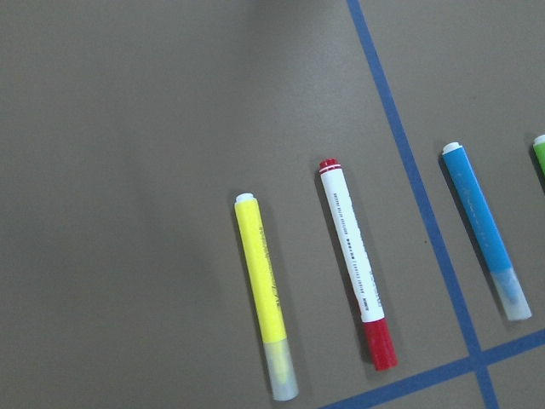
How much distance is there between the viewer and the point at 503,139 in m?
0.294

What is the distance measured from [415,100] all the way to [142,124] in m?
0.195

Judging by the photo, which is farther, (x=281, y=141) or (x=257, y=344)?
(x=281, y=141)

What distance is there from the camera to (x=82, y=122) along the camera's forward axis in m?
0.258

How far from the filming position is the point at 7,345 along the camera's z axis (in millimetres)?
228

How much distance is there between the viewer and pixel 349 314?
0.257m

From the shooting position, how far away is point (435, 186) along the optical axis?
28.0 cm

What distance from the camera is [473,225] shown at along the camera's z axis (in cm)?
27.0

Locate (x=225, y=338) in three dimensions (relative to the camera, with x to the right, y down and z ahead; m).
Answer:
(-0.029, 0.081, 0.243)

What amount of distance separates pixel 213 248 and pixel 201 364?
2.76 inches

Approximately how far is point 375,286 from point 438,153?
109 millimetres

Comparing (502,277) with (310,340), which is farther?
(502,277)

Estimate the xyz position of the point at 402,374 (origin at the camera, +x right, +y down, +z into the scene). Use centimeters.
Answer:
(8.4, 10.8, 25.4)

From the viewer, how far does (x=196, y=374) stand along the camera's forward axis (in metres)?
0.237

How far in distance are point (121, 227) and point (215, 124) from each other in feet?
0.297

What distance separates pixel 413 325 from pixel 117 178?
0.705ft

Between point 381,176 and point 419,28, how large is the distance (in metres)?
0.124

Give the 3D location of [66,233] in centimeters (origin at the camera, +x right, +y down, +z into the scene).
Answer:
(-12.7, 1.7, 24.4)

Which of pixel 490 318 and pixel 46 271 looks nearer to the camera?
pixel 46 271

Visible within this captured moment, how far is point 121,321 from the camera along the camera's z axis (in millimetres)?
238

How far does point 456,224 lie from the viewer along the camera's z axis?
277 mm
